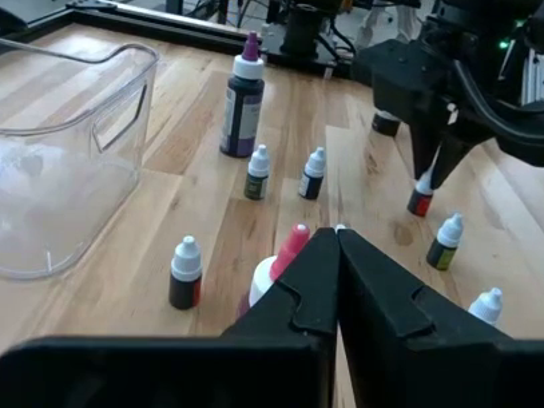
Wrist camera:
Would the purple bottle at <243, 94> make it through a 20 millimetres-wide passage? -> no
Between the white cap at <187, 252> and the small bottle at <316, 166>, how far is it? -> approximately 163 millimetres
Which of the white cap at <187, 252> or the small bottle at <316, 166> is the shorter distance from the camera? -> the white cap
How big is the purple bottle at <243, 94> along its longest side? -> approximately 118 millimetres
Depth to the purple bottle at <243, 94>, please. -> approximately 398 millimetres
